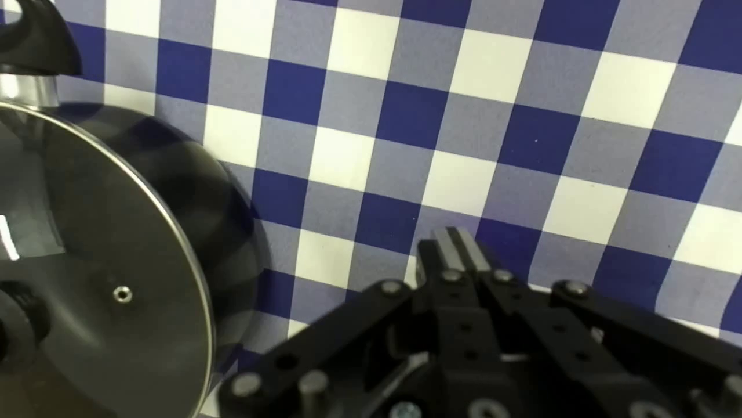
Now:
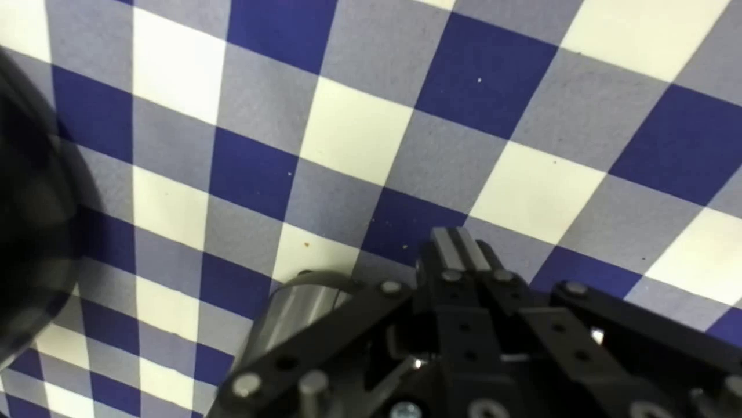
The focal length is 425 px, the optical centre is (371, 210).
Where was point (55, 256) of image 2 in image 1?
[248, 297]
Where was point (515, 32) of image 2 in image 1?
[553, 111]
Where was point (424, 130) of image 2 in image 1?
[505, 175]
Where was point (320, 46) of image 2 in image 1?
[435, 133]
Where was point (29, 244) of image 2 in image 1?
[243, 282]
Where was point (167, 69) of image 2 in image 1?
[335, 159]
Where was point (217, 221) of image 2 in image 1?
[359, 262]
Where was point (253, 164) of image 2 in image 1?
[388, 215]
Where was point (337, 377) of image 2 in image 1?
on the gripper
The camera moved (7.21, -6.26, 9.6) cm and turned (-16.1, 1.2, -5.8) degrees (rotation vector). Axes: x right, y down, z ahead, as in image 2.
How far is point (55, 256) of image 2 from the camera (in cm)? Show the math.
Match in image 1: (248, 297)
Lens distortion: small
Corrected for the turn = (248, 297) rotated by (16.1, -1.2, 5.8) degrees = (238, 163)
Shift in x = 238 - 55 = 183 px
Pixels from centre = 238 - 371 = -133 px
Depth = (focal length * move right - pixels from centre * move ahead) / shift = (425 * 7.21 - (-133) * 9.6) / 183 = (3064.25 - (-1276.8)) / 183 = 4341.05 / 183 = 23.7 cm
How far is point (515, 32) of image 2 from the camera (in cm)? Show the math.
Match in image 1: (553, 111)
Lens distortion: small
Corrected for the turn = (553, 111) rotated by (16.1, -1.2, 5.8) degrees = (578, -4)
Shift in x = 578 - 515 = 63 px
Pixels from centre = 578 - 371 = 207 px
Depth = (focal length * move right - pixels from centre * move ahead) / shift = (425 * 7.21 - 207 * 9.6) / 63 = (3064.25 - 1987.2) / 63 = 1077.05 / 63 = 17.1 cm
